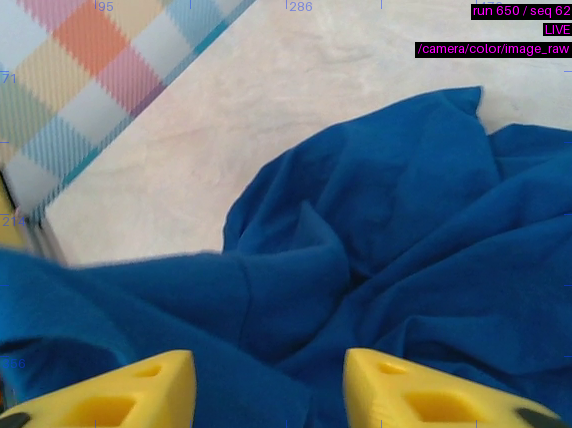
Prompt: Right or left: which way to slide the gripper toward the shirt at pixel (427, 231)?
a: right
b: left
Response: a

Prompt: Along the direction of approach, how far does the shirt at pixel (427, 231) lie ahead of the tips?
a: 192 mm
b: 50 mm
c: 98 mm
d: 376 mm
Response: a

